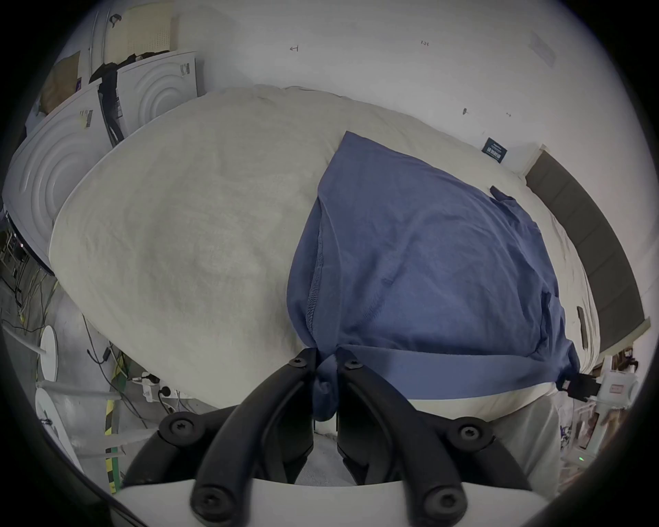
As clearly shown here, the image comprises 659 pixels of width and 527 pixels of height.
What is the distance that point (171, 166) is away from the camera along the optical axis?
0.840 ft

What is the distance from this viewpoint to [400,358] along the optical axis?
0.138 m

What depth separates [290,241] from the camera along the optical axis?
21.0 cm

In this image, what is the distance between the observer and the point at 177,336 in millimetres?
137

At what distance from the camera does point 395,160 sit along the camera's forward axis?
34.2cm

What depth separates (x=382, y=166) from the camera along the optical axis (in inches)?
12.50

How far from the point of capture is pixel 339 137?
0.372 meters

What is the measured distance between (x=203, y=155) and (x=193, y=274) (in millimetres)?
257

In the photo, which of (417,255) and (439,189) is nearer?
(417,255)

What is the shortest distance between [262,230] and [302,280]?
8.2 cm

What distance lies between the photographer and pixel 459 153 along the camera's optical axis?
556mm

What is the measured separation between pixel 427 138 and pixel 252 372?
2.619ft

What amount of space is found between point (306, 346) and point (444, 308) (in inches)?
6.16

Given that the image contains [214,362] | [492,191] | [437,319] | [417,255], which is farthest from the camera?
[492,191]

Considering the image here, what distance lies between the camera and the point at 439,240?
24.5 cm

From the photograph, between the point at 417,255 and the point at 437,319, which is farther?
the point at 417,255

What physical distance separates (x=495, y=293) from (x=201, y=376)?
36.8 cm

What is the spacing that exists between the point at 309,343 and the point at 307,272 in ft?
0.219

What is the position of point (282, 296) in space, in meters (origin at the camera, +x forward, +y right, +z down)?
(0.177, -0.044, 0.030)

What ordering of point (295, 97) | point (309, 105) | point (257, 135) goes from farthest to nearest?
point (295, 97) > point (309, 105) > point (257, 135)

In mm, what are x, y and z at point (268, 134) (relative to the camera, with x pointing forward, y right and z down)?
(339, -129, -274)

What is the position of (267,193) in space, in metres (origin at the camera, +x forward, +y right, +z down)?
(0.243, -0.083, -0.095)
